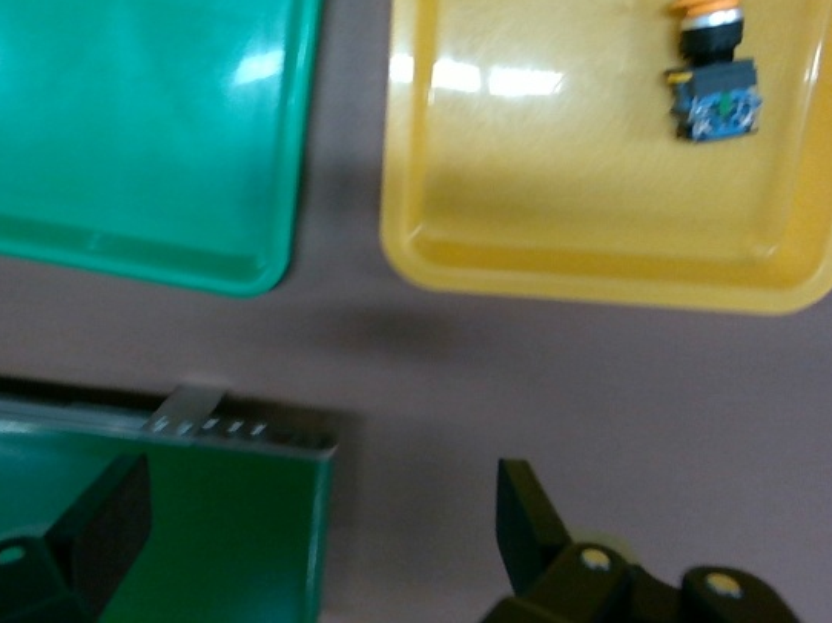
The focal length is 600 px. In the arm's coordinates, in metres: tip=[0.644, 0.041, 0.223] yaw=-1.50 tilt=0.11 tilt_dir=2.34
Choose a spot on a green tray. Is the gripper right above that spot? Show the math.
Green tray: at (106, 46)
Spot straight below the gripper: (378, 283)
Error right in the image ≈ -0.168 m
Error up in the image ≈ 0.149 m
Image right, in the arm's axes = (cos(yaw), sin(yaw)) = (cos(-1.50), sin(-1.50)) = (0.071, -0.997)
Image up, in the arm's axes = (-sin(yaw), cos(yaw)) = (0.997, 0.071)
Move = error right · image right + error up · image up = -0.168 · (0.071, -0.997) + 0.149 · (0.997, 0.071) = (0.137, 0.178) m
Target = tip + move = (0.644, 0.041) + (0.137, 0.178) = (0.781, 0.219) m
Length of the move = √(0.137² + 0.178²) = 0.225 m
Lined up (within 0.02 m)? 0.225 ≥ 0.02, so no
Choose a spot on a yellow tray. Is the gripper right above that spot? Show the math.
Yellow tray: at (542, 178)
Spot straight below the gripper: (378, 283)
Error right in the image ≈ 0.100 m
Error up in the image ≈ 0.067 m
Image right, in the arm's axes = (cos(yaw), sin(yaw)) = (cos(-1.50), sin(-1.50)) = (0.071, -0.997)
Image up, in the arm's axes = (-sin(yaw), cos(yaw)) = (0.997, 0.071)
Move = error right · image right + error up · image up = 0.100 · (0.071, -0.997) + 0.067 · (0.997, 0.071) = (0.074, -0.095) m
Target = tip + move = (0.644, 0.041) + (0.074, -0.095) = (0.718, -0.054) m
Length of the move = √(0.074² + (-0.095)²) = 0.120 m
Lined up (within 0.02 m)? 0.120 ≥ 0.02, so no
